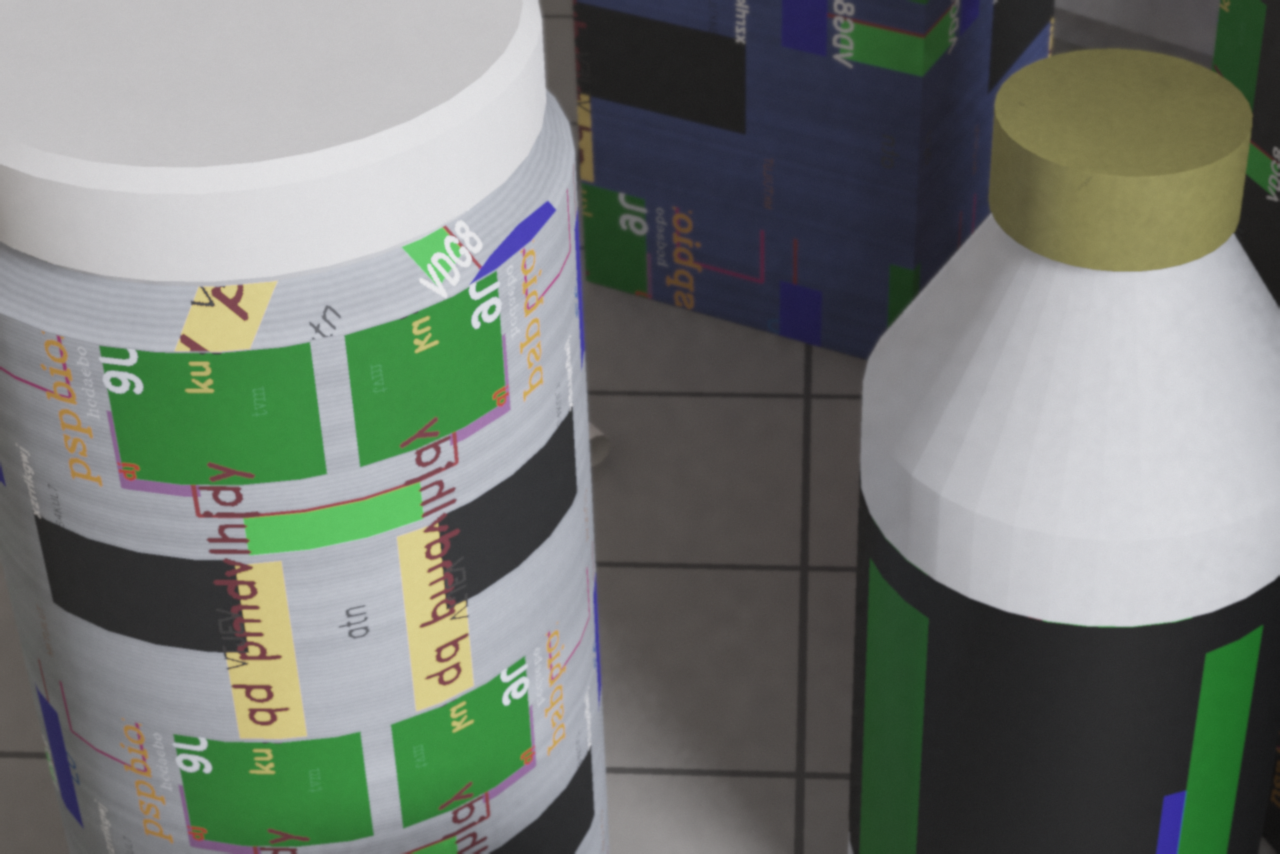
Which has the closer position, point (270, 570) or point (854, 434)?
point (270, 570)

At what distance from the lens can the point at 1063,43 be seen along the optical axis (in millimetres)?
592

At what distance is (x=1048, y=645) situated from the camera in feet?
1.023

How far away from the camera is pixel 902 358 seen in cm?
31.8

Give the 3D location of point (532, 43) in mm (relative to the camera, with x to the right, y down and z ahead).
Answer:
(-12, -44, 288)

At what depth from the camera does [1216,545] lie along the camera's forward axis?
0.303 meters

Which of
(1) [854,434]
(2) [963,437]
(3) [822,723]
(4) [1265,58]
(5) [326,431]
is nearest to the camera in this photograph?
(5) [326,431]

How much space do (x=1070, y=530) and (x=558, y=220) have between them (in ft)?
0.233

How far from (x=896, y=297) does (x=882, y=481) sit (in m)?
0.164

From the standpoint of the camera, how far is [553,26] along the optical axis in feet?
1.987

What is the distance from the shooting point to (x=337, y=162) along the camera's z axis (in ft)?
0.877

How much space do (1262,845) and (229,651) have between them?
6.83 inches

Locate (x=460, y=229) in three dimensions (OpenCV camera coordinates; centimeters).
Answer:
(-2.0, -2.2, 28.3)

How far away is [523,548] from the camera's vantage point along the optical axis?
31.0cm

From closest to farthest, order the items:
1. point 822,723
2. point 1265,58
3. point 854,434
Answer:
1. point 1265,58
2. point 822,723
3. point 854,434

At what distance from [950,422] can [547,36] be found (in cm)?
31.4

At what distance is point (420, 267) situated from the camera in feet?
0.918

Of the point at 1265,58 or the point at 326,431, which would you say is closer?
the point at 326,431

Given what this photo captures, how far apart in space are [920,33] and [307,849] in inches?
7.76

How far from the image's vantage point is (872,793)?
1.154 feet

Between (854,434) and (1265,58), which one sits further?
(854,434)

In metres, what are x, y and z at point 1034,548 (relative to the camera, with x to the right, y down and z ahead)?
(0.047, 0.015, 0.304)

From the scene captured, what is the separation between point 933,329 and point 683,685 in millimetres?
124
